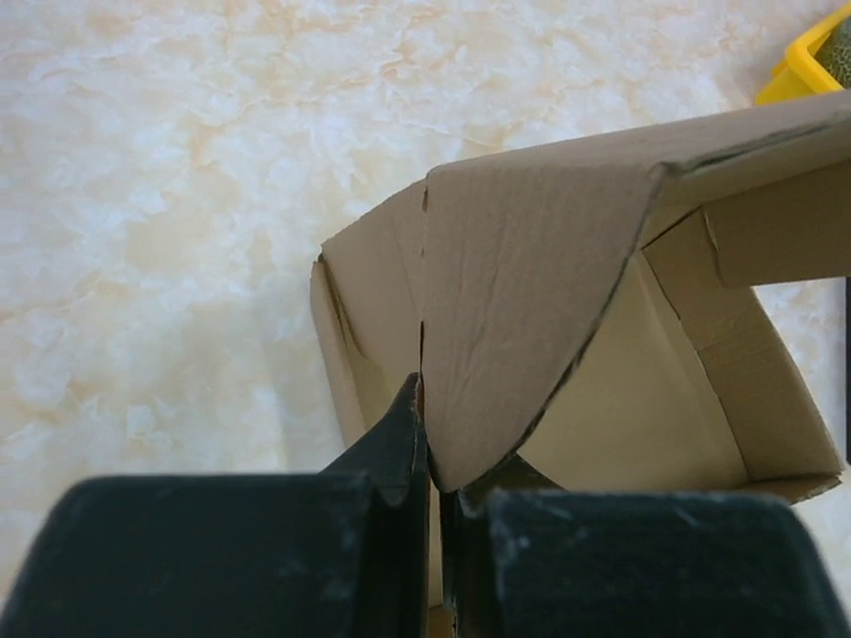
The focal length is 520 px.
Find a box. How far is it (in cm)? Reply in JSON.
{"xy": [652, 262], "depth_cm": 35.2}
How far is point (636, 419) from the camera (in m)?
0.331
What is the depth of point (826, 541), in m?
0.349
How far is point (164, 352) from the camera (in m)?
0.284
